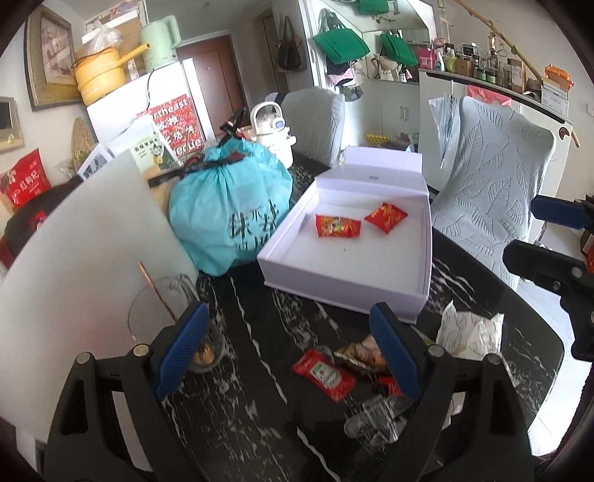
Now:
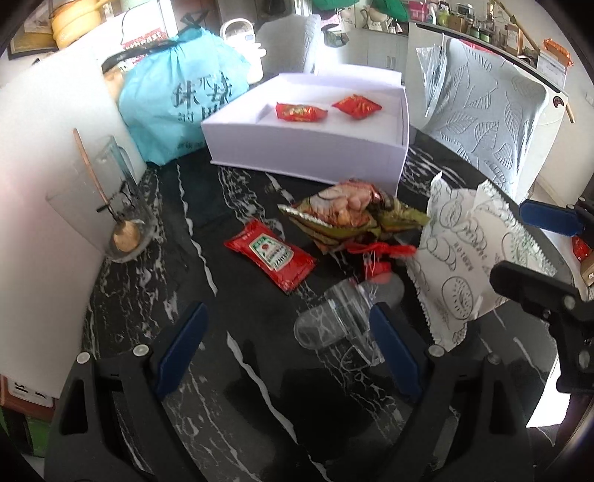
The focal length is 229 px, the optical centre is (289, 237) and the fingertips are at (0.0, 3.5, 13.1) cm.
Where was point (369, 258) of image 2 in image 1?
[392, 384]
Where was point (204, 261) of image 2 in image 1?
[274, 378]
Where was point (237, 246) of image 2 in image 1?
[300, 371]
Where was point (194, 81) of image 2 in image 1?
[247, 214]
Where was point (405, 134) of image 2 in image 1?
[427, 271]
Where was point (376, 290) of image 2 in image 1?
[395, 400]
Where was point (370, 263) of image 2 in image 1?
[392, 386]
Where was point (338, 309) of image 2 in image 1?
[371, 414]
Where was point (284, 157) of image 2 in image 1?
[330, 294]
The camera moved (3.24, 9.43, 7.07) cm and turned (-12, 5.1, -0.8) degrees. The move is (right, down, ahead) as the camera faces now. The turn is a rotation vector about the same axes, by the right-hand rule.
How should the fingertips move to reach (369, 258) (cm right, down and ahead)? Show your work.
Match in image 1: (392, 384)
Lens distortion: too large to triangulate
Depth by eye ≈ 14.7 cm
Right of the camera ≈ 5.3 cm
Down from the camera ≈ 1.4 cm
Offset = (right, down, depth) - fingertips = (5.3, 1.4, 14.7) - (0.0, 3.5, 13.1) = (5.3, -2.1, 1.6) cm
Is that point where the fingertips would close? no
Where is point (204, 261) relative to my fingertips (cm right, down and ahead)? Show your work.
Match in image 1: (274, 378)
Lens distortion: too large to triangulate
Depth by eye ≈ 18.9 cm
Right of the camera ≈ -7.5 cm
Down from the camera ≈ 2.1 cm
Offset = (right, down, depth) - fingertips = (-7.5, 2.1, 18.9) - (0.0, 3.5, 13.1) = (-7.5, -1.4, 5.8) cm
Is that point where the fingertips would close? no
